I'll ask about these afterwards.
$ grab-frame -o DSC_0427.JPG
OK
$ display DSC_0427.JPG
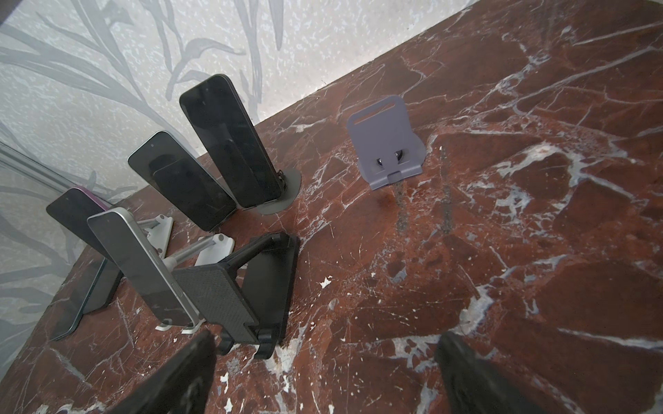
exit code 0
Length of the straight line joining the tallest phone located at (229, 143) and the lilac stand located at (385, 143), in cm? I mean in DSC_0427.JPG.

18.2 cm

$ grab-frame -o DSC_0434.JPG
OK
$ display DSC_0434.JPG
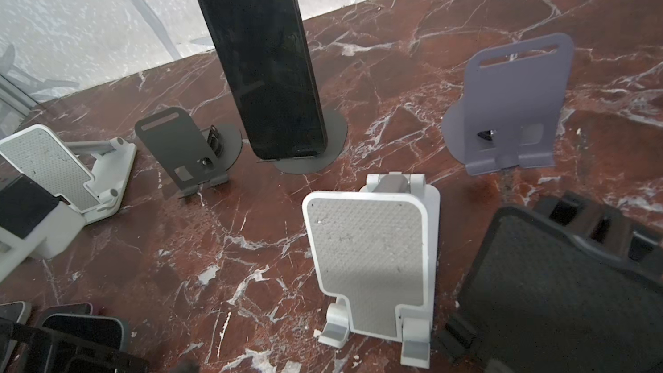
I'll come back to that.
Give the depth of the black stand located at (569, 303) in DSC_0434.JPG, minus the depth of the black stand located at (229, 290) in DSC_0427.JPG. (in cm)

-7.7 cm

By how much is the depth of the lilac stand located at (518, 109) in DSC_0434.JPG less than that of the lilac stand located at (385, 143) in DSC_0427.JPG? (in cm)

4.5 cm

